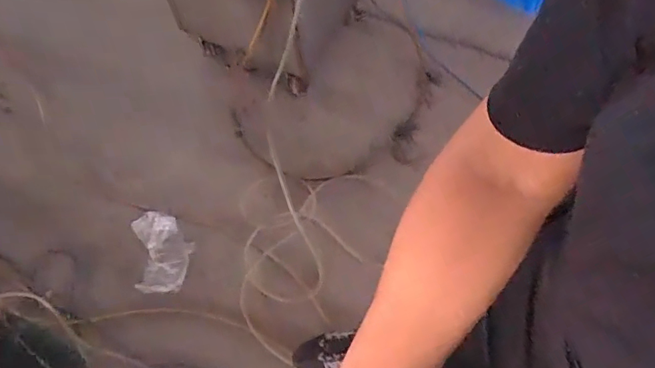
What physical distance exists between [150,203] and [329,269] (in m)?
0.601

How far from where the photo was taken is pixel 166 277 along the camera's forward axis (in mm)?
1433

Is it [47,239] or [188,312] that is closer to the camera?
[188,312]

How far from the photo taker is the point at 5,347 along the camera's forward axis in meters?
1.289

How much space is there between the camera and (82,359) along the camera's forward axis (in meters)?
1.344

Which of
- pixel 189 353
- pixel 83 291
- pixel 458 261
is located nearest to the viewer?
pixel 458 261

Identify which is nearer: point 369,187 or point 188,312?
point 188,312

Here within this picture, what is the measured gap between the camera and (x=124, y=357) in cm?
136.1

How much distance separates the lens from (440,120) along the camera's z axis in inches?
68.56

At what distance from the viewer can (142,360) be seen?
4.459ft

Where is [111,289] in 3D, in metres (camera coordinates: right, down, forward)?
(-0.659, 0.323, 1.510)

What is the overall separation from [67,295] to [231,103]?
2.599 feet

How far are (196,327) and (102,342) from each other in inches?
10.73

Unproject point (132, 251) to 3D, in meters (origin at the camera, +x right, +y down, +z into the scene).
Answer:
(-0.607, 0.209, 1.538)

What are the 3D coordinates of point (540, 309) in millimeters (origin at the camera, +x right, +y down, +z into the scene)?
(173, 102, 401)

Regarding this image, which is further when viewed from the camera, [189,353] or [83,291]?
[83,291]

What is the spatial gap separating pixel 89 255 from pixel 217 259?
0.396 m

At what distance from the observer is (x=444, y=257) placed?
1.210 feet

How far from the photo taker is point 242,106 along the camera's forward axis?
176.0cm

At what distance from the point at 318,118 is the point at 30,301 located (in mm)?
1196

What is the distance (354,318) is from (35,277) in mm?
980

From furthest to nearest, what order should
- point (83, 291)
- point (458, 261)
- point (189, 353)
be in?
point (83, 291) > point (189, 353) > point (458, 261)

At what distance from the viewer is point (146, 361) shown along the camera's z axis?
4.451 feet
